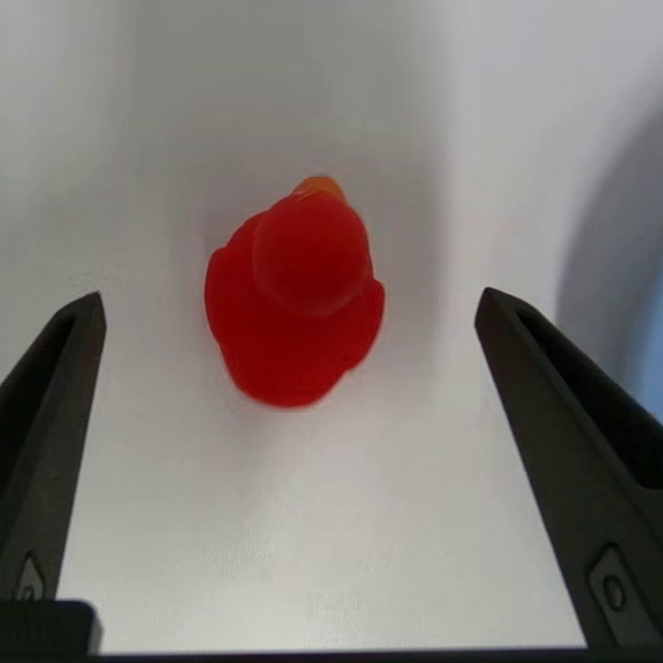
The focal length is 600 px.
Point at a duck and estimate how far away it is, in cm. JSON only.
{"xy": [296, 294], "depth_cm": 13.0}
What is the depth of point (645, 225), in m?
0.172
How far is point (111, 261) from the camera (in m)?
0.167
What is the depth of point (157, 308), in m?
0.167
